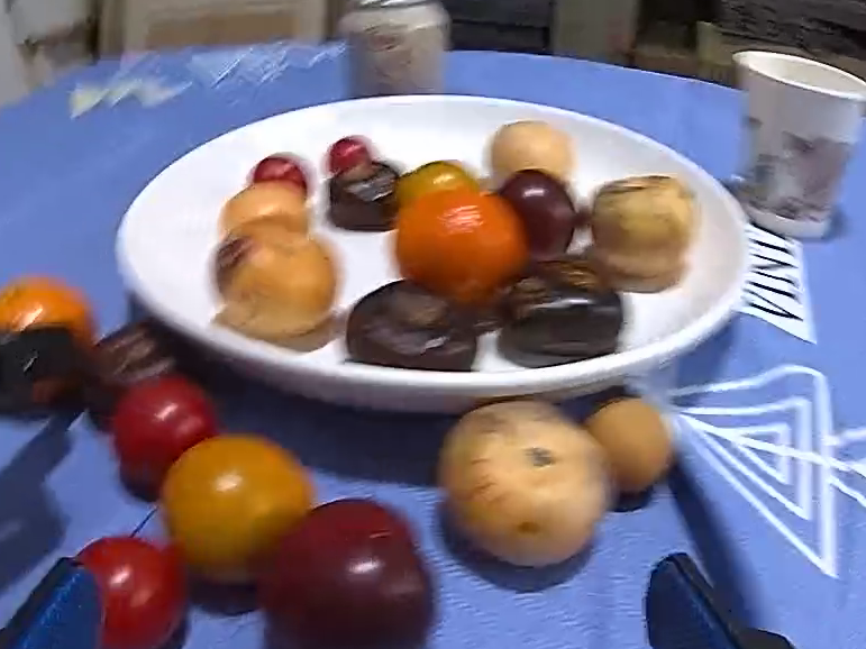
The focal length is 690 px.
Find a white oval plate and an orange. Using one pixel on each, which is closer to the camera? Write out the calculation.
White oval plate: at (169, 239), depth: about 27.7 cm
Orange: at (462, 245), depth: about 22.5 cm
Comparison: 22.5 < 27.7
Closer to the camera: orange
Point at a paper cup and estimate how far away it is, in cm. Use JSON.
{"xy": [805, 108], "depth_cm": 26.3}
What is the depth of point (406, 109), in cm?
36.8
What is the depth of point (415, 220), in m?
0.233
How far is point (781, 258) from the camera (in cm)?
29.2
